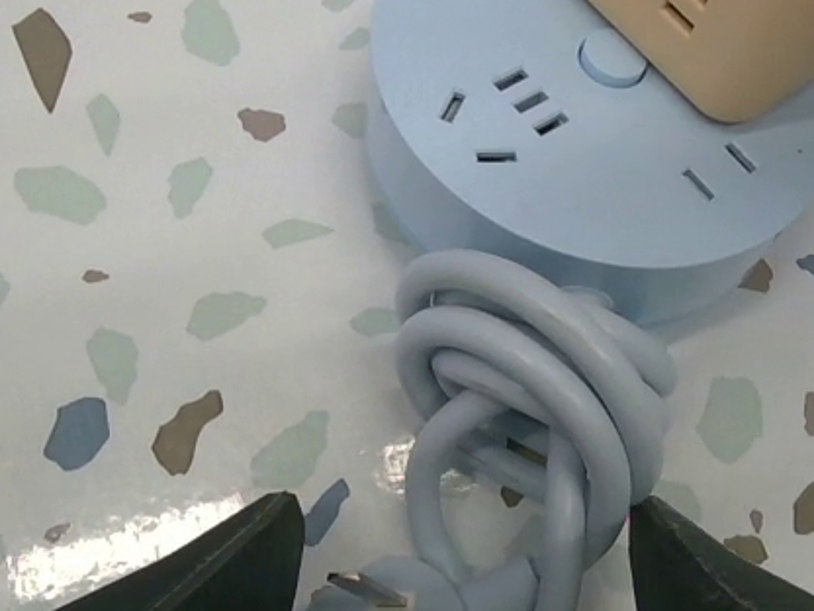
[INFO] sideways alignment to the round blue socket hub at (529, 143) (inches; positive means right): 0.5
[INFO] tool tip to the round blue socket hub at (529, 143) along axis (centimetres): 5.1
